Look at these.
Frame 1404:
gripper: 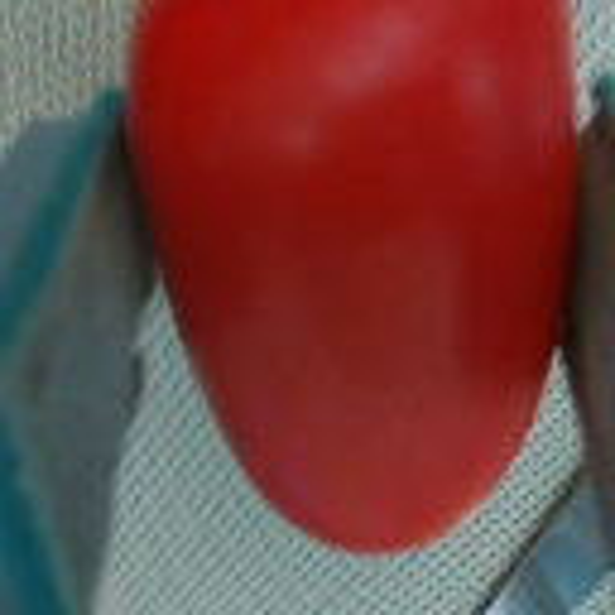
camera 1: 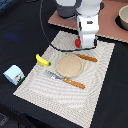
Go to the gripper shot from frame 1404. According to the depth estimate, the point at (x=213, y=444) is 12.1 centimeters from the camera.
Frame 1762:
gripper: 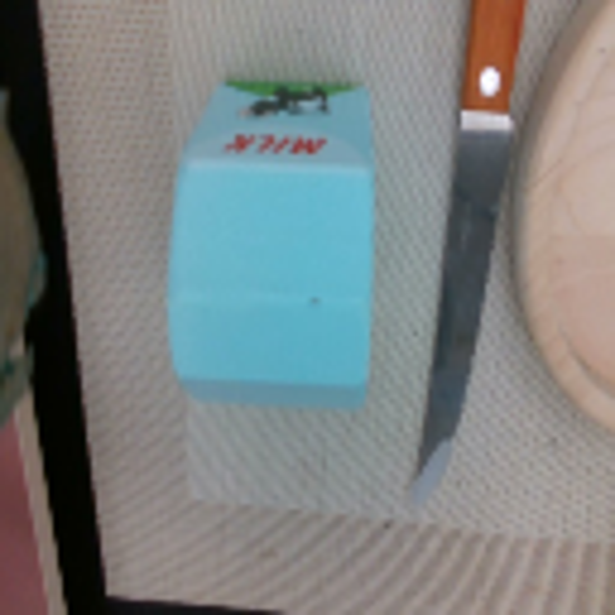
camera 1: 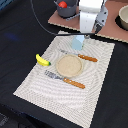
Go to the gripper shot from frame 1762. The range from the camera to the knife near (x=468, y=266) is 18.5 centimeters.
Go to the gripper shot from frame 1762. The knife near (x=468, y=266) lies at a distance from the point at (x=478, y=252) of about 0.4 centimeters.
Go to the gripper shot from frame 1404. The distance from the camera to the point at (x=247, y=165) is 5.2 centimeters.
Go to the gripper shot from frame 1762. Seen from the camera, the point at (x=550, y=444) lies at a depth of 20.8 centimeters.
